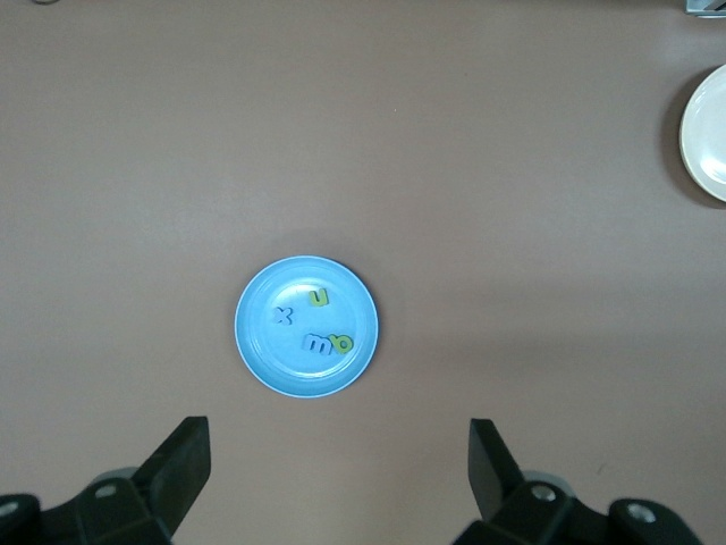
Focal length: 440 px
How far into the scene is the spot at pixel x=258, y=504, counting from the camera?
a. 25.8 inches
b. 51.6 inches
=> a. 25.8 inches
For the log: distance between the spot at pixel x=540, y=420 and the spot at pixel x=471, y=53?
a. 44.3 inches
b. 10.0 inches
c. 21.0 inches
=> c. 21.0 inches
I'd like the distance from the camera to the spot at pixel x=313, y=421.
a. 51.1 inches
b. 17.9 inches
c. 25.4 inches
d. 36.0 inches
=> c. 25.4 inches
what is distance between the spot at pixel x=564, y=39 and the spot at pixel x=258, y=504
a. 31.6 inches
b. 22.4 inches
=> a. 31.6 inches
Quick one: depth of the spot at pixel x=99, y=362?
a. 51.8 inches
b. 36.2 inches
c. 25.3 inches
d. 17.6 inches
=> c. 25.3 inches
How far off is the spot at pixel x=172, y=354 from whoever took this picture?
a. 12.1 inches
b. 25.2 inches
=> b. 25.2 inches
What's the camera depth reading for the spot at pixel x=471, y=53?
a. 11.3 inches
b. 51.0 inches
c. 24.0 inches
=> c. 24.0 inches
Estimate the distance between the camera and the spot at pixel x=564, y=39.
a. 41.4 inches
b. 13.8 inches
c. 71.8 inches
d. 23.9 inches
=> d. 23.9 inches
